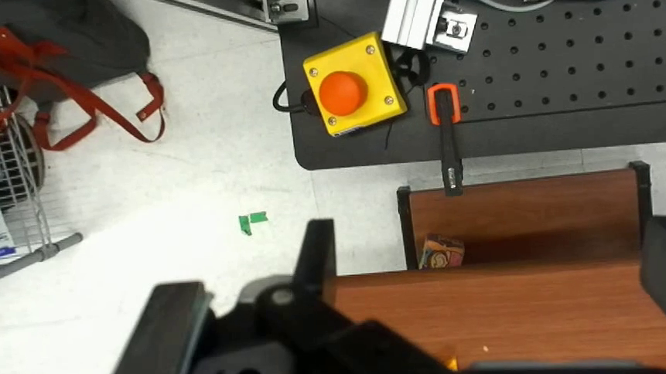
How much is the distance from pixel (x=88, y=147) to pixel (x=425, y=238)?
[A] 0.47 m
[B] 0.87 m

B

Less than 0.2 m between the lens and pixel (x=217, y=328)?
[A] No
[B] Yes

B

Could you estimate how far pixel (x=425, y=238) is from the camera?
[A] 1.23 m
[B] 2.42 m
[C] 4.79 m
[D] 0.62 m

A

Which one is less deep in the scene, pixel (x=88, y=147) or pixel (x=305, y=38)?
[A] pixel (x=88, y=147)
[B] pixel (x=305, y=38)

B

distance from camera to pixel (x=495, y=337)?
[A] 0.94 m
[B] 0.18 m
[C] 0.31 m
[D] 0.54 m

D

